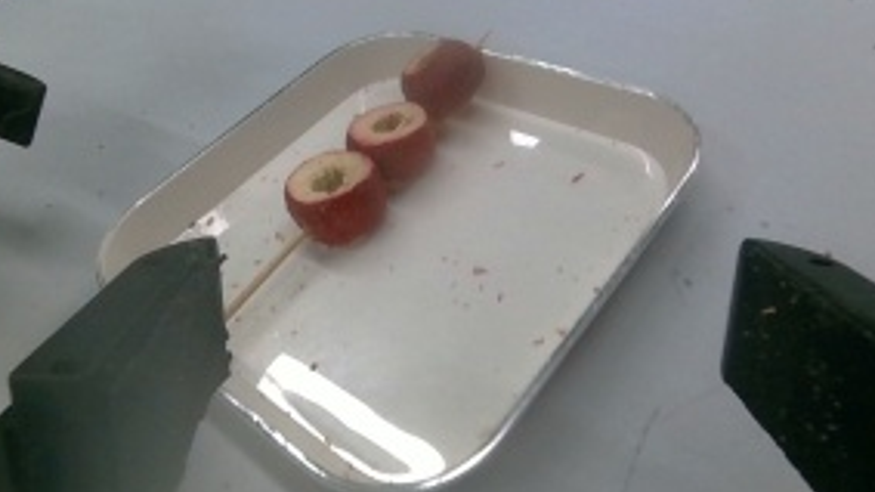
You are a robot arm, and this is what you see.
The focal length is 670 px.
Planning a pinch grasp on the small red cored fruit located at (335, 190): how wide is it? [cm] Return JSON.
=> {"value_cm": 3.0}
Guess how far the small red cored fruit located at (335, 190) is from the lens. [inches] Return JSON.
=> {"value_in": 8.5}
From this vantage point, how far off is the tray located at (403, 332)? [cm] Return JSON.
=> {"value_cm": 18.5}
